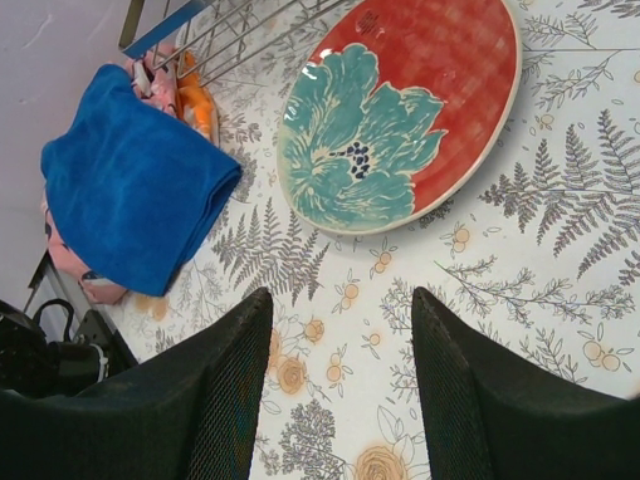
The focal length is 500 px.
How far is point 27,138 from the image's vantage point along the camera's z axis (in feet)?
2.324

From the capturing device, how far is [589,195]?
274mm

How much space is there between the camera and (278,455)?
0.371 m

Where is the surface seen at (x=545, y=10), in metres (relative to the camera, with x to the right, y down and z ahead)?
(0.155, -0.158, 0.328)

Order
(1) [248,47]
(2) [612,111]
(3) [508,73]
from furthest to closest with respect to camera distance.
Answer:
(1) [248,47] → (3) [508,73] → (2) [612,111]

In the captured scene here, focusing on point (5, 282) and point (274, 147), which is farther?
point (5, 282)

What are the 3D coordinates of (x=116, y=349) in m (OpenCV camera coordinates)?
(-0.228, 0.123, 0.566)

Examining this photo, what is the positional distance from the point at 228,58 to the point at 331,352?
40.2cm

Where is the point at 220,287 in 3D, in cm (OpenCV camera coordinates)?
(-9.4, 4.5, 47.8)

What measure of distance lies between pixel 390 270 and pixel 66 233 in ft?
1.255

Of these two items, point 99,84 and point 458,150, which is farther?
point 99,84

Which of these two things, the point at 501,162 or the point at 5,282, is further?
the point at 5,282

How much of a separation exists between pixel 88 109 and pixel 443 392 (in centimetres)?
59.4

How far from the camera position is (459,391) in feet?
0.274

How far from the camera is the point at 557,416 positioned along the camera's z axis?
4.5 centimetres

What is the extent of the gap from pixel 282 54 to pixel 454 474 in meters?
0.503

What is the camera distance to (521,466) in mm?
55

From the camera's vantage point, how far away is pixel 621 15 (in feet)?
0.953

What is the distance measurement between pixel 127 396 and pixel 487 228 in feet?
0.908

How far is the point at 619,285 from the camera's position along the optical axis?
25.1 centimetres

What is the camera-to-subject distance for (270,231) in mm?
452

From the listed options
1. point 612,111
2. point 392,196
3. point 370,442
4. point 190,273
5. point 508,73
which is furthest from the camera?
point 190,273

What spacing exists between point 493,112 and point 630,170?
8.6 cm
